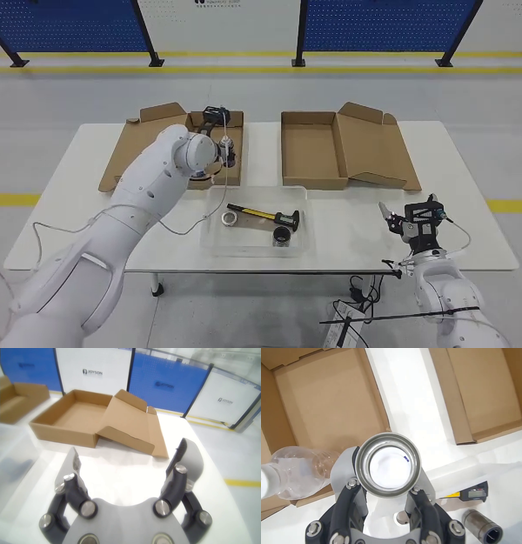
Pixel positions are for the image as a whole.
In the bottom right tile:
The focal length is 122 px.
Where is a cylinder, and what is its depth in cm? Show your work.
Location: (481, 527)
Edge pixels: (473, 535), (489, 519)
Span in the image = sqrt((489 - 473)**2 + (535 - 519)**2) = 23 px
Real span ~ 4.8 cm
Depth = focal length * real span / span in the image = 122 * 4.8 / 23 = 25.5 cm
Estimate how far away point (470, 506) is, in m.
0.299
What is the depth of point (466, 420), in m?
0.222
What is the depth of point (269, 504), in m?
0.208
